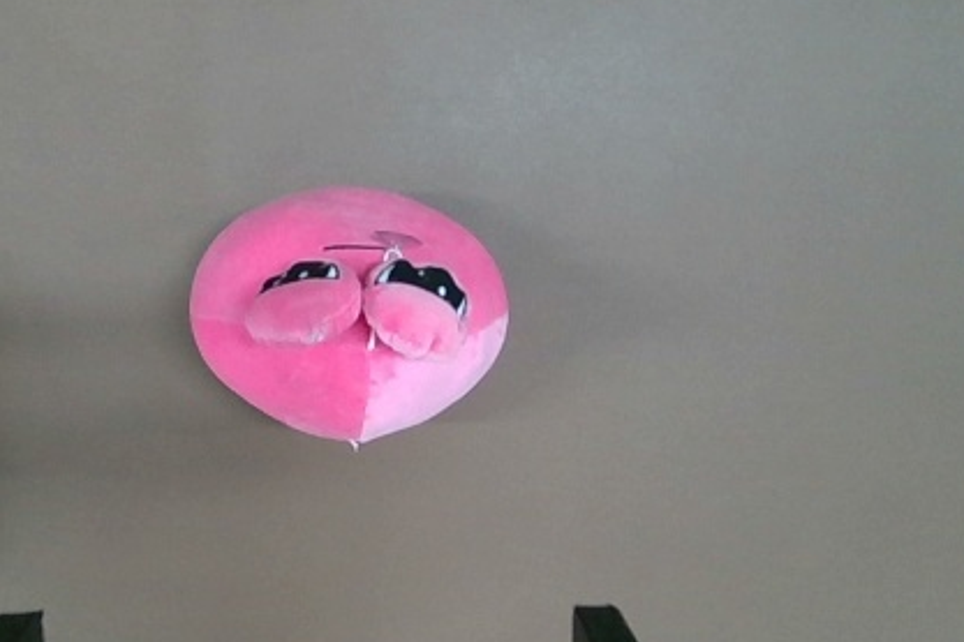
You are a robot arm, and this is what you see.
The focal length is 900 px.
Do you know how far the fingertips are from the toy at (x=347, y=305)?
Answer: Roughly 10.8 in.
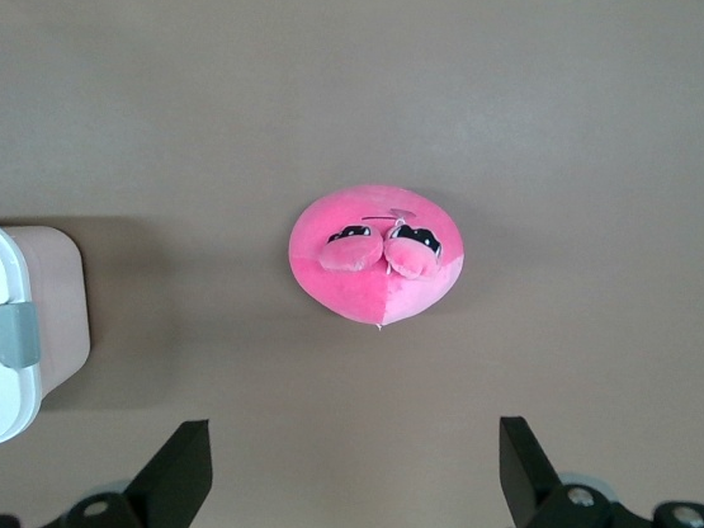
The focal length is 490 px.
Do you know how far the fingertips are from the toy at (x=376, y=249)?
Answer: Roughly 10.8 in.
